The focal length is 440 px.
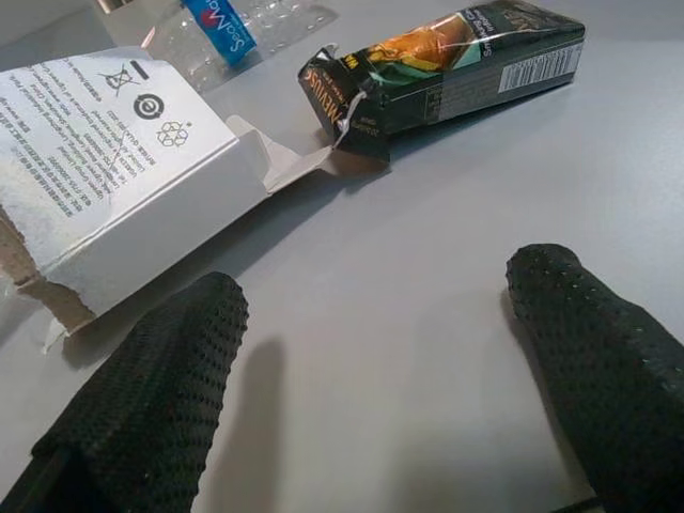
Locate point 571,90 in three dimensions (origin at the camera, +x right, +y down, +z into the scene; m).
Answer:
(0.085, -0.063, 0.160)

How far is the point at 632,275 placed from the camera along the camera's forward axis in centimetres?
10.6

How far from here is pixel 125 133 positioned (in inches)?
4.83

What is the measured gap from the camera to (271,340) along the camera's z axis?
12.9 centimetres

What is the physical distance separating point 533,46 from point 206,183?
0.391 feet

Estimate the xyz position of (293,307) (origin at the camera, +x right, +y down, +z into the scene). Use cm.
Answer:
(-1.6, 1.6, 13.5)

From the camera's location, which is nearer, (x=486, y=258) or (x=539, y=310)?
(x=539, y=310)

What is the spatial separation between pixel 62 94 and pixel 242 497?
0.118 meters

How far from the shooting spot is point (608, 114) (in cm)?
14.5

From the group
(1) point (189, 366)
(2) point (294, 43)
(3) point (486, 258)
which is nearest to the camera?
(1) point (189, 366)

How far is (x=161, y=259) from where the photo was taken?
128 mm

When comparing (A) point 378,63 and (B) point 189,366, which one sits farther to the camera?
(A) point 378,63

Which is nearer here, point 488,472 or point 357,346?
point 488,472

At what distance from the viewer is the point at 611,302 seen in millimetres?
70

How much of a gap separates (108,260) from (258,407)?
57 millimetres

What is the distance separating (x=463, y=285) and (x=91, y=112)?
0.380ft

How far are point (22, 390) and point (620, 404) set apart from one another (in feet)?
0.590

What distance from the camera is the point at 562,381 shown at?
0.078m

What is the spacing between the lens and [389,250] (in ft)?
0.452

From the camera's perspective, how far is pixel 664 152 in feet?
0.415

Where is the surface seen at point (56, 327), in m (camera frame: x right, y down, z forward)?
(-0.099, 0.024, 0.145)

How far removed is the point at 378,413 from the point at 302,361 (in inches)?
1.07

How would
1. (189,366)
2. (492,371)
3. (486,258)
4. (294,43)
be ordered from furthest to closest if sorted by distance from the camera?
(294,43) → (486,258) → (492,371) → (189,366)
